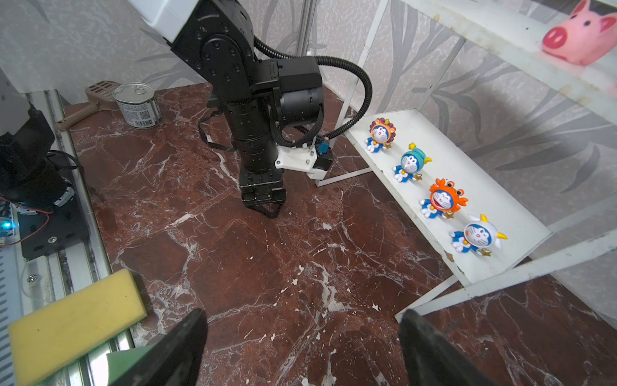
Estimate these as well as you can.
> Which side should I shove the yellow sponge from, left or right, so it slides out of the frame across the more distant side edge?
left
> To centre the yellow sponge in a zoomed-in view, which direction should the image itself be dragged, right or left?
right
